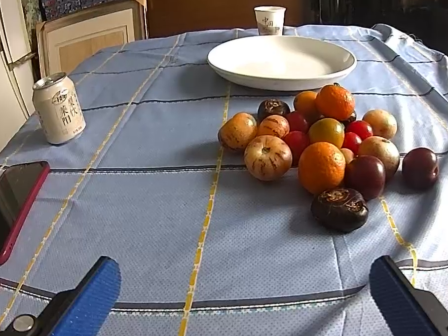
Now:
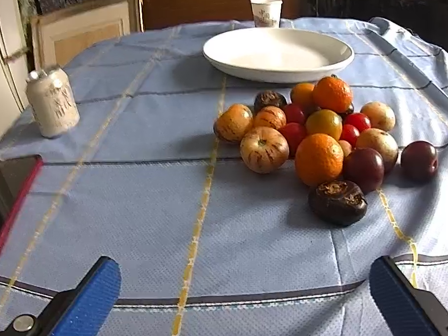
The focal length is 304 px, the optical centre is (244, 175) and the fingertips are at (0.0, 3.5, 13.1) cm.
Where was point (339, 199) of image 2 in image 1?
[341, 207]
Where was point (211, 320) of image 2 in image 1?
[215, 324]
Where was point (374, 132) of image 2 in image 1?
[376, 140]
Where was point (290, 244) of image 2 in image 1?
[293, 251]
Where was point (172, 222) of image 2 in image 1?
[177, 228]
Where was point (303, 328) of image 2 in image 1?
[305, 332]
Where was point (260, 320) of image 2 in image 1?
[263, 324]
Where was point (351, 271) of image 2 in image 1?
[352, 276]
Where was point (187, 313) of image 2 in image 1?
[192, 317]
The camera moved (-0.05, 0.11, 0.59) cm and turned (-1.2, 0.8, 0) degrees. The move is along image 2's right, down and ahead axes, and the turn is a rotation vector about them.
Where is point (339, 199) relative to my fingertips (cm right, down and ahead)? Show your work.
In image 1: (341, 207)
Lens distortion: small
Corrected for the turn = (341, 207) rotated by (1.2, -0.8, 0) degrees = (336, 200)
Shift in x = 336 − 339 = -3 px, too small to triangulate
Estimated depth ≈ 22.3 cm
Right of the camera ≈ 7.2 cm
Down from the camera ≈ 1.9 cm
From the fingertips = (right, down, depth) − fingertips = (7.2, 1.9, 22.3) − (0.0, 3.5, 13.1) = (7.2, -1.6, 9.2) cm
Between the fingers? no
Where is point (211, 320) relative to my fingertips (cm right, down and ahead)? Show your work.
In image 1: (215, 324)
Lens distortion: too large to triangulate
Estimated depth ≈ 16.8 cm
Right of the camera ≈ -2.0 cm
Down from the camera ≈ 8.7 cm
From the fingertips = (right, down, depth) − fingertips = (-2.0, 8.7, 16.8) − (0.0, 3.5, 13.1) = (-2.0, 5.2, 3.7) cm
Between the fingers? no
